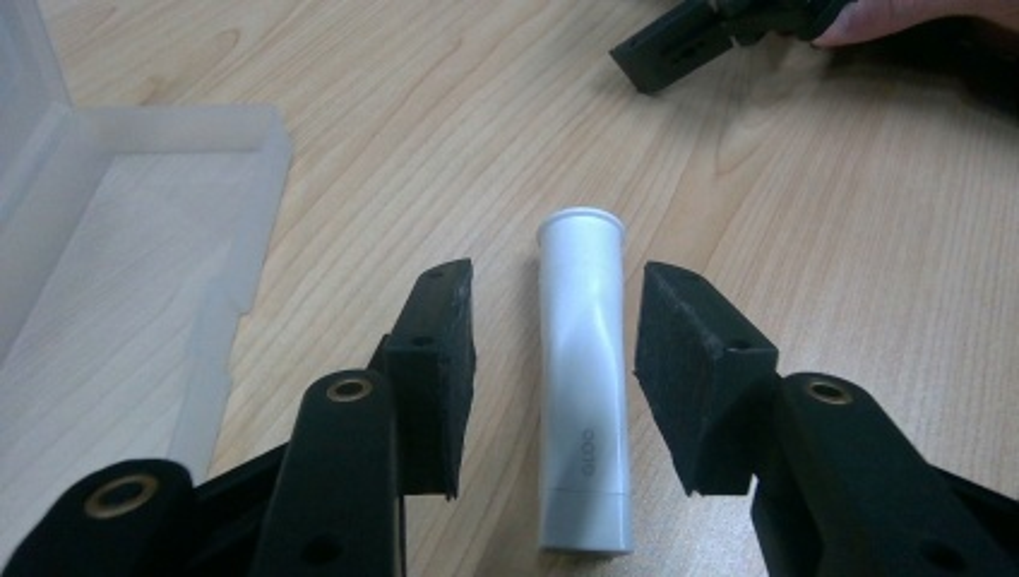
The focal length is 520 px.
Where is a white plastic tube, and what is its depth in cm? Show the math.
Position in the image: (585, 385)
Edges: (541, 381), (623, 381)
Span in pixels = 623 − 541 = 82 px
True span ≈ 2.0 cm
Distance from the camera = focal length × true span / span in pixels = 520 × 2.0 / 82 = 12.7 cm
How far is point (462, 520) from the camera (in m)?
0.13
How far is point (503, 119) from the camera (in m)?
0.21
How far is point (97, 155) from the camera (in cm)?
18.5
